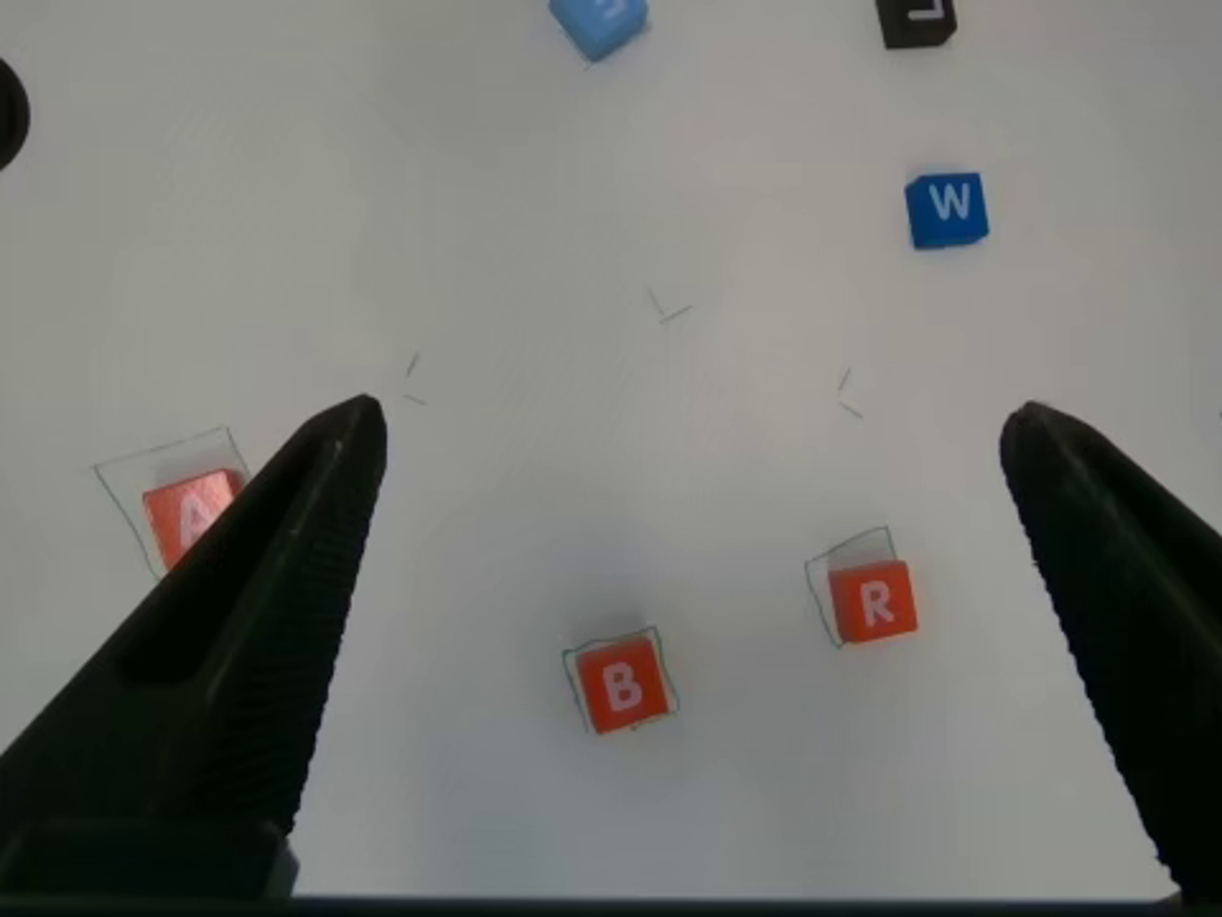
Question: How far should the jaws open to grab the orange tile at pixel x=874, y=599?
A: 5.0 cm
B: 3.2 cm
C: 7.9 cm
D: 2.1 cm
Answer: B: 3.2 cm

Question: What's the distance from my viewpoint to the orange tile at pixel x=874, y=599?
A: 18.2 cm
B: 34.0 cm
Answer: B: 34.0 cm

